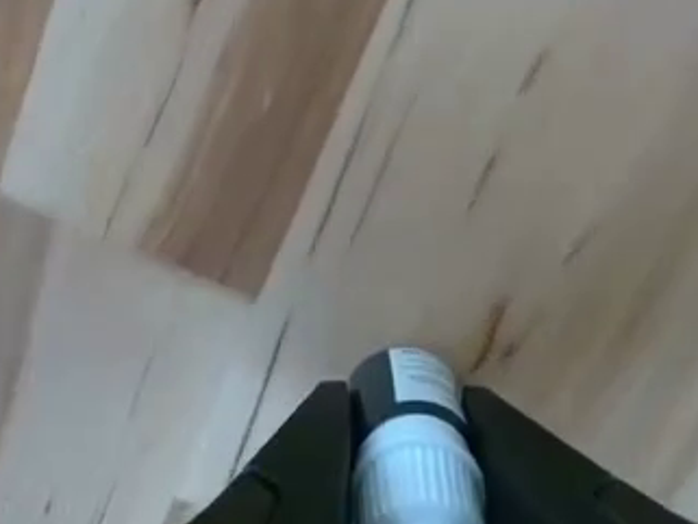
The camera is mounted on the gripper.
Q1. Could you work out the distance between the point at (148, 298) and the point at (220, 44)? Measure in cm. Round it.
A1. about 4 cm

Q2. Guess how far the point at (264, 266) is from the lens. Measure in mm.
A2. about 113 mm

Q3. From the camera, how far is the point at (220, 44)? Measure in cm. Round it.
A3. about 11 cm

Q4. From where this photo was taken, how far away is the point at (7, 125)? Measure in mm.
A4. about 108 mm

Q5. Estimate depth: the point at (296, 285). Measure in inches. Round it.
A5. about 4 in

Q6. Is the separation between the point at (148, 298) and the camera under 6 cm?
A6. no

